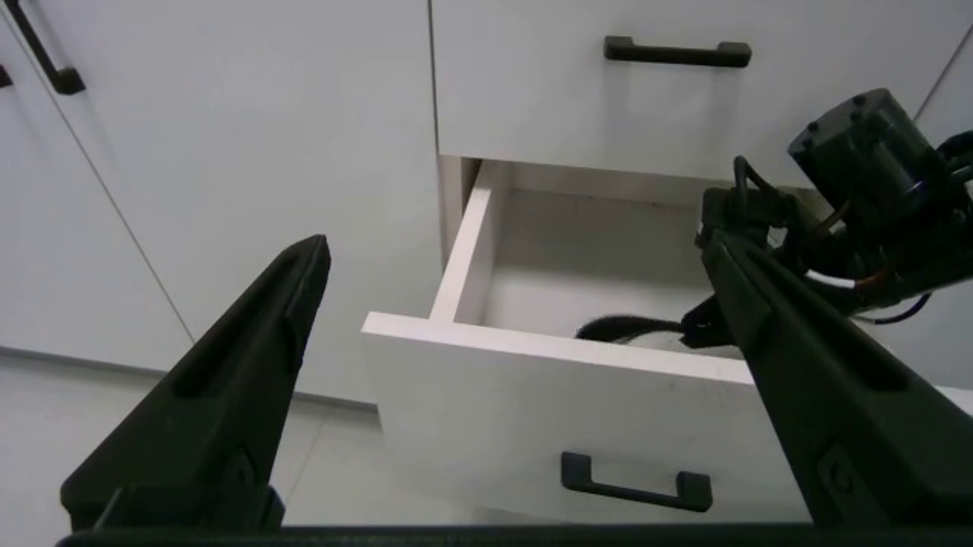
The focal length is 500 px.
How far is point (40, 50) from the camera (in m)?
0.431
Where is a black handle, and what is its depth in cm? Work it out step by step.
Location: (678, 55)
Endpoints: (604, 48), (749, 55)
Span in the image = √((749 - 604)² + (55 - 48)²) = 145 px
Actual span ≈ 10.1 cm
Distance = focal length × actual span / span in the image = 500 × 10.1 / 145 = 34.8 cm
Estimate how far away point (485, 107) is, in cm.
41.8
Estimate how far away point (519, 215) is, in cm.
65.9
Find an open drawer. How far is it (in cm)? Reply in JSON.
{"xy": [610, 441], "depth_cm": 33.3}
